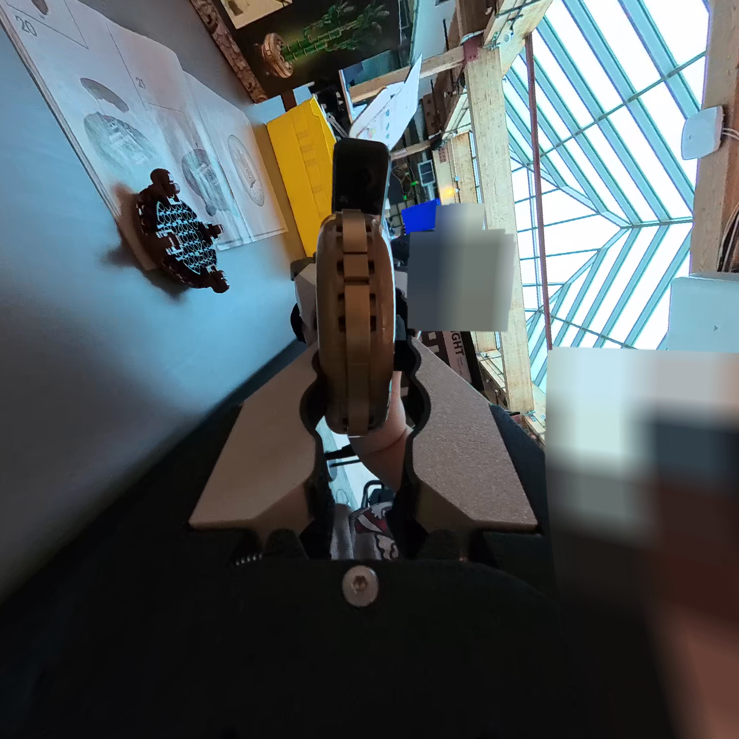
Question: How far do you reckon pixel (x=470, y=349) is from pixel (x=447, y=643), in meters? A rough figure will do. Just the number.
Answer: 0.81

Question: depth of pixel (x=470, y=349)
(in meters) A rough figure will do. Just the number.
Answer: 0.81

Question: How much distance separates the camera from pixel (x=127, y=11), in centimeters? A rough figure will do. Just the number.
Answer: 27

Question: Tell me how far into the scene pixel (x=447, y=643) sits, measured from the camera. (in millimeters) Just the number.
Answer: 44

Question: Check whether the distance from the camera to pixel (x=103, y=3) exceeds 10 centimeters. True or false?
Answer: true

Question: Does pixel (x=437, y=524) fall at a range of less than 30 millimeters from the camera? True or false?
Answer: false

